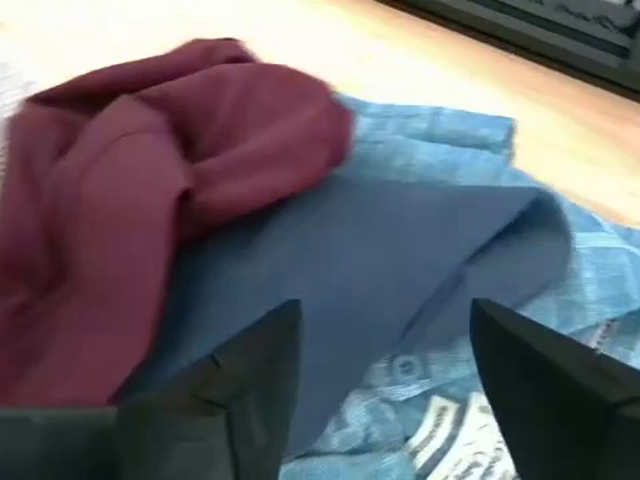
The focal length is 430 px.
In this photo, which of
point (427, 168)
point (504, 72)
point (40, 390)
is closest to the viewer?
point (40, 390)

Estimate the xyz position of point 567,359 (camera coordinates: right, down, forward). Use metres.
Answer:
(0.041, 0.020, 0.070)

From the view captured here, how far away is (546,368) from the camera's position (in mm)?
71

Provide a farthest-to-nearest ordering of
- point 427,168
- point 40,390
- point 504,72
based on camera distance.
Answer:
point 504,72 > point 427,168 > point 40,390

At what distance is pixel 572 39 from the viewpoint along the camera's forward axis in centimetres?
23.3

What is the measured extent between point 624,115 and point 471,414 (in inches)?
7.37

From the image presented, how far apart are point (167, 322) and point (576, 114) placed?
0.782ft

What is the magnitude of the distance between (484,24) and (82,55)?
0.264m

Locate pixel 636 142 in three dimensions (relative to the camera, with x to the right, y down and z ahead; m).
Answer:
(0.174, -0.054, 0.227)

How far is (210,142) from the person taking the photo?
18.2cm

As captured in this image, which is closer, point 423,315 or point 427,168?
point 423,315

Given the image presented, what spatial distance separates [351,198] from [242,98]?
0.202 ft

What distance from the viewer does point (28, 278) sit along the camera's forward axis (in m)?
0.172

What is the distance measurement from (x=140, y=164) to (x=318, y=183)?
0.225 feet

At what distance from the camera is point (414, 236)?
0.166m

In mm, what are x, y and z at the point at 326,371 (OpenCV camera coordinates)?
(2, 49, 161)

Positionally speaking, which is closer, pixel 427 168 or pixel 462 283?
pixel 462 283

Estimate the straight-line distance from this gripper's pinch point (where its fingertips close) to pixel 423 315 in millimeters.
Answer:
59

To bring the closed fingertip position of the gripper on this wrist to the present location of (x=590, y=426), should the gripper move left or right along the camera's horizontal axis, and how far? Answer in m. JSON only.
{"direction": "right", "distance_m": 0.023}

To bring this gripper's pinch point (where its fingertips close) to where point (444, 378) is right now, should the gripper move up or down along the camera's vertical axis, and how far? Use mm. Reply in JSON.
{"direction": "down", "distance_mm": 36}

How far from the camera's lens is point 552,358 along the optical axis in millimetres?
71

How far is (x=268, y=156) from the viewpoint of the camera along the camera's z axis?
0.563 feet

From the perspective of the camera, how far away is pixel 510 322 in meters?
0.088

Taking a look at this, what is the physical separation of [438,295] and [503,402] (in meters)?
0.075

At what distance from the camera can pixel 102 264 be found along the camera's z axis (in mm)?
159

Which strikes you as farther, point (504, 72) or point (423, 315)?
point (504, 72)

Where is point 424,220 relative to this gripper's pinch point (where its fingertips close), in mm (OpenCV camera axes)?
(25, -27, 58)
